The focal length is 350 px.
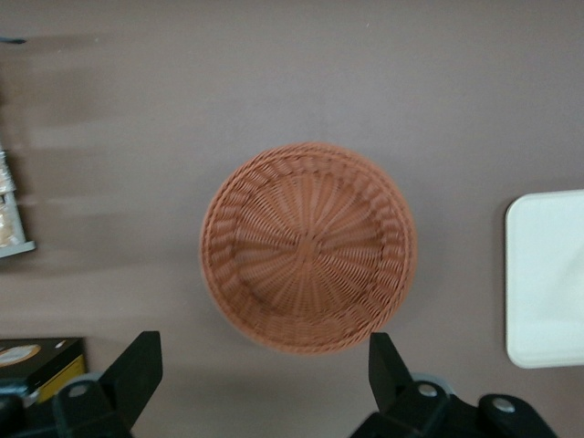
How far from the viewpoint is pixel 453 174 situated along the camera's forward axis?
51.2 centimetres

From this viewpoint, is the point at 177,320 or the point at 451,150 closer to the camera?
the point at 451,150

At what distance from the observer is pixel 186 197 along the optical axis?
52.9 cm

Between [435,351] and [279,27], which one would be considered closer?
[279,27]

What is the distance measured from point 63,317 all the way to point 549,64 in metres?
0.81

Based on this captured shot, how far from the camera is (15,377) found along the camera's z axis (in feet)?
1.50

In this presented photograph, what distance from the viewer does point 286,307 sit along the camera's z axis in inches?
20.97

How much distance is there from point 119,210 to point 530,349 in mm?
664

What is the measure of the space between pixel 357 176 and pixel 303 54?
0.19 metres

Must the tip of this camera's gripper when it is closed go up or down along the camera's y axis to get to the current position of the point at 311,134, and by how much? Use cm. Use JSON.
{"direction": "up", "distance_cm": 18.1}

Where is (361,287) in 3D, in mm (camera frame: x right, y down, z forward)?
(100, 95, 525)

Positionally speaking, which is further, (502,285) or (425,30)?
(502,285)

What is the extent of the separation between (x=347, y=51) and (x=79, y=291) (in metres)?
0.54

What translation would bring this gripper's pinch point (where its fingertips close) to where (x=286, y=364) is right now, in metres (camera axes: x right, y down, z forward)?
(0.000, 0.171, 0.396)

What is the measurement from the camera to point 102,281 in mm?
551

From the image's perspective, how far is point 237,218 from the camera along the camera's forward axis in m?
0.52

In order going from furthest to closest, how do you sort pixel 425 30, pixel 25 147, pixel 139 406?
1. pixel 25 147
2. pixel 425 30
3. pixel 139 406

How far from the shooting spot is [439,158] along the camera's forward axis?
510mm

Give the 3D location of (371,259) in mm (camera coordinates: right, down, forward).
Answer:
(113, 52, 517)

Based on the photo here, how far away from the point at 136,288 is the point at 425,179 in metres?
0.47

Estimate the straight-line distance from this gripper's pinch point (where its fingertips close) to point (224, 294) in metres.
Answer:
0.35

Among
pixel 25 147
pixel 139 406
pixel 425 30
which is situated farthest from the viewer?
pixel 25 147

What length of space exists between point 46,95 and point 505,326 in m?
0.77

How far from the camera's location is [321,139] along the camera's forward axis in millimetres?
511

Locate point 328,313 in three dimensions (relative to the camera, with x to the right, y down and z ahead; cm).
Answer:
(5.0, 13.4, 53.0)

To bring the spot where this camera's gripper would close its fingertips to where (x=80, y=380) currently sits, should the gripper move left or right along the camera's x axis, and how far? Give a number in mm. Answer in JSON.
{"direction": "left", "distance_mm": 54}

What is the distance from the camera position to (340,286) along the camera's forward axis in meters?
0.53
